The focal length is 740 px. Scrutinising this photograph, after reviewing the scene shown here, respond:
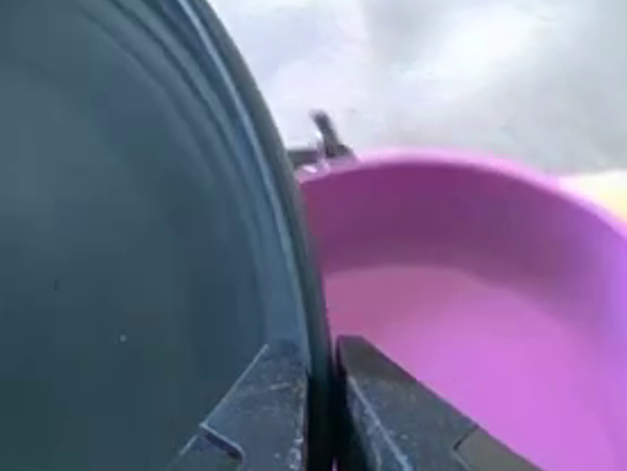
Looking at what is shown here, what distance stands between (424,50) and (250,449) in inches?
56.05

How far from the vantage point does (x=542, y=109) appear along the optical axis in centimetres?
134.7

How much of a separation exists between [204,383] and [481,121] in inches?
50.92

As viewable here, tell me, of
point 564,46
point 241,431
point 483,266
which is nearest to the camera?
point 241,431

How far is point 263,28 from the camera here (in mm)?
1511

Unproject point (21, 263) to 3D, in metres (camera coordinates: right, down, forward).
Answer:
(-0.062, 0.006, 0.150)

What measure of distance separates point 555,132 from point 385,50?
1.157 ft

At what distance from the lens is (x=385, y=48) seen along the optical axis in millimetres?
1442

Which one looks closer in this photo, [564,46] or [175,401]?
[175,401]

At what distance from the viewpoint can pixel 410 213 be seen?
24.9 centimetres

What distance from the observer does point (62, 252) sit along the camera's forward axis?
0.476 feet

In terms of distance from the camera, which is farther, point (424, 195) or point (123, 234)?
point (424, 195)

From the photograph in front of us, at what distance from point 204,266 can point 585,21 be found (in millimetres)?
1408

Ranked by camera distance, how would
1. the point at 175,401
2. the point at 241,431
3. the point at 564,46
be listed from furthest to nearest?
the point at 564,46
the point at 175,401
the point at 241,431

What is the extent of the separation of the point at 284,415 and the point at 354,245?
0.585ft

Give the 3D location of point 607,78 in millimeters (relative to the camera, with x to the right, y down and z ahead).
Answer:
(513, -276, 1342)

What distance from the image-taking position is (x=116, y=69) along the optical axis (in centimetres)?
13.3

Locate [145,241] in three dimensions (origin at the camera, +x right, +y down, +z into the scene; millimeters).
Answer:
(-32, 1, 136)

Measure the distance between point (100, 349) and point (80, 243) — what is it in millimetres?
22

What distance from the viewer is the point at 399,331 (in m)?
0.248

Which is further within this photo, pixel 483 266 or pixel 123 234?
pixel 483 266

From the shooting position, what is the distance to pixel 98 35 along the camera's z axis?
5.25 inches

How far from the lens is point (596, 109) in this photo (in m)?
1.328
